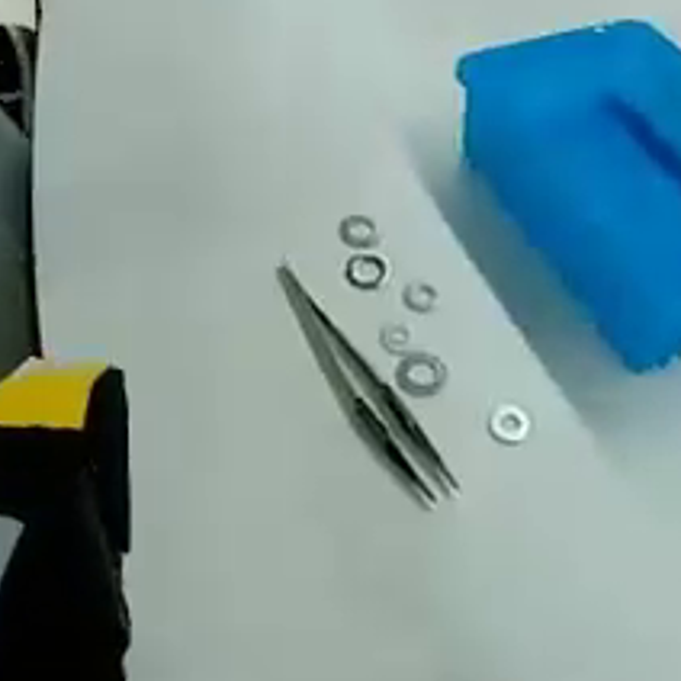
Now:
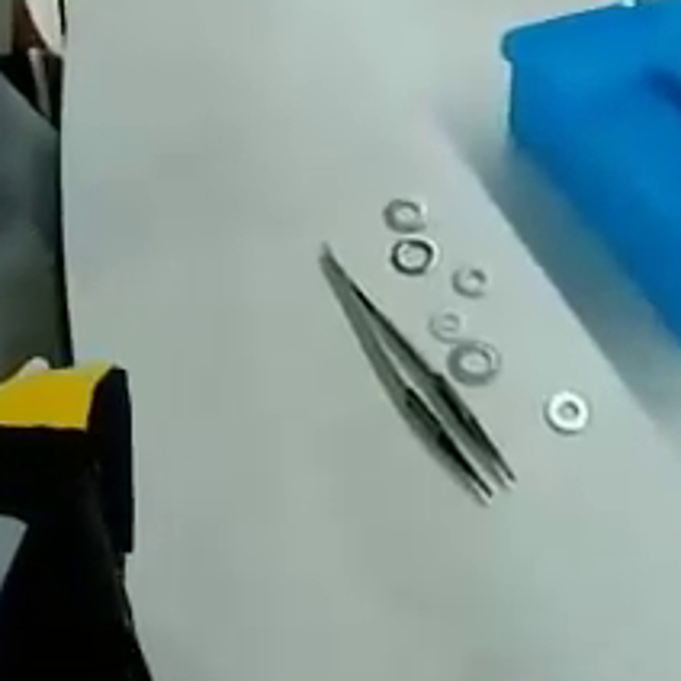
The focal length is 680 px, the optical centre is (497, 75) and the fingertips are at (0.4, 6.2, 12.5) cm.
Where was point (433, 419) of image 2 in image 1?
[380, 427]
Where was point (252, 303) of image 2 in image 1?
[212, 313]
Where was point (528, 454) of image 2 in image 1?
[470, 463]
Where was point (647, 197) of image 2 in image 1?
[590, 221]
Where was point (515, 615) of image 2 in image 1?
[457, 618]
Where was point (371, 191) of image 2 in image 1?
[328, 206]
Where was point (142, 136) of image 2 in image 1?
[118, 142]
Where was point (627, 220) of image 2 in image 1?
[575, 241]
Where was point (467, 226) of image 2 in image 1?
[419, 243]
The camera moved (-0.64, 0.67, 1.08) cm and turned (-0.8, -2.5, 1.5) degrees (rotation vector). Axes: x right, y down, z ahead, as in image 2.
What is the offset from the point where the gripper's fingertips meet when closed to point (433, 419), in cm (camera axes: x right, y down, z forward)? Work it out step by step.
In image 1: (380, 427)
Lens distortion: too large to triangulate
Estimated depth ≈ 21.4 cm
Right of the camera ≈ -2.2 cm
Down from the camera ≈ 11.9 cm
From the fingertips = (right, down, depth) - fingertips = (-2.2, 11.9, 21.4) - (0.4, 6.2, 12.5) = (-2.6, 5.7, 8.9) cm
If I closed now, would that point be between the fingertips? no
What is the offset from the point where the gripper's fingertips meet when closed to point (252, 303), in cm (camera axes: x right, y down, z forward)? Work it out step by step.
In image 1: (212, 313)
Lens distortion: too large to triangulate
Estimated depth ≈ 24.5 cm
Right of the camera ≈ -9.7 cm
Down from the camera ≈ 9.0 cm
From the fingertips = (right, down, depth) - fingertips = (-9.7, 9.0, 24.5) - (0.4, 6.2, 12.5) = (-10.1, 2.8, 12.0) cm
If I closed now, would that point be between the fingertips? no
